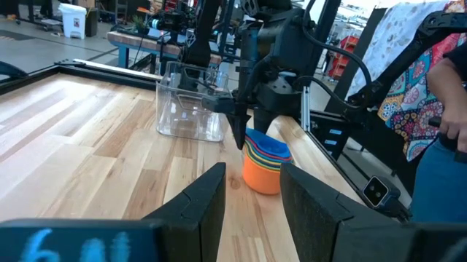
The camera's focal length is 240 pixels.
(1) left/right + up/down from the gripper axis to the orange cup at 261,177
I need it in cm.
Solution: 3.3 cm to the right, 14.7 cm down
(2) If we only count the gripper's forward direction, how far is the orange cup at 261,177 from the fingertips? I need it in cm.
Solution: Roughly 24.5 cm
